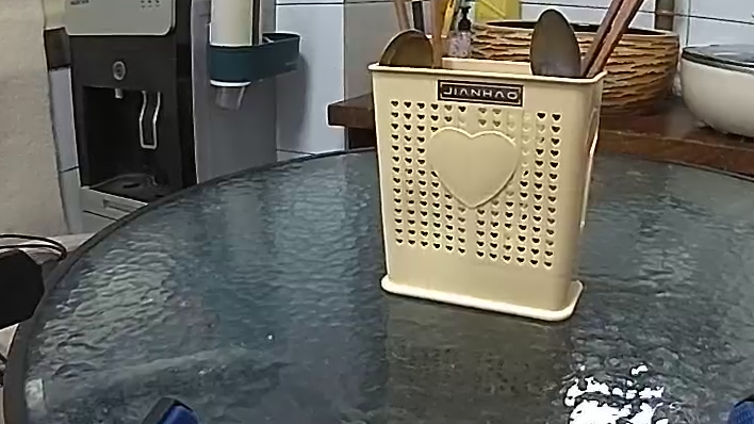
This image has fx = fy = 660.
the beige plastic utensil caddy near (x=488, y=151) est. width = 134 mm
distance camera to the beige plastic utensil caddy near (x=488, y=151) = 396 mm
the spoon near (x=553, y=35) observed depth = 401 mm
